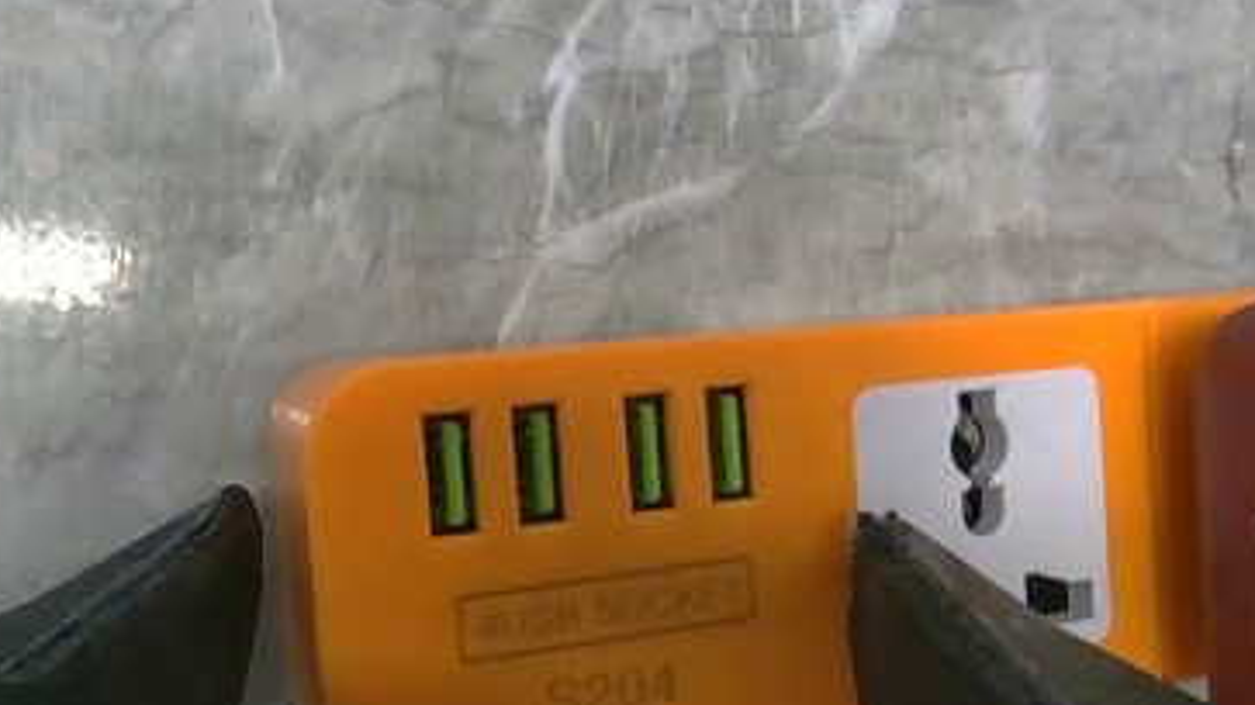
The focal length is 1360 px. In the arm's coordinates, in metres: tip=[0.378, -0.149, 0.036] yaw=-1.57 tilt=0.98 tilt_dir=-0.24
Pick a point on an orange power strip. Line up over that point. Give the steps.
Orange power strip: at (565, 561)
Going straight down, the gripper lands at: (550, 539)
Offset right in the picture ≈ -0.001 m
Offset up in the picture ≈ -0.002 m
Picture right, in the arm's axes = (cos(yaw), sin(yaw)) = (cos(-1.57), sin(-1.57)) = (0.001, -1.000)
Picture up, in the arm's axes = (-sin(yaw), cos(yaw)) = (1.000, 0.001)
Move = offset right · picture right + offset up · picture up = -0.001 · (0.001, -1.000) + (-0.002) · (1.000, 0.001) = (-0.002, 0.001) m
New position = tip + move = (0.378, -0.149) + (-0.002, 0.001) = (0.376, -0.148) m
Distance to move = √((-0.002)² + 0.001²) = 0.002 m
Already lined up (within 0.02 m)? 0.002 < 0.02, so yes
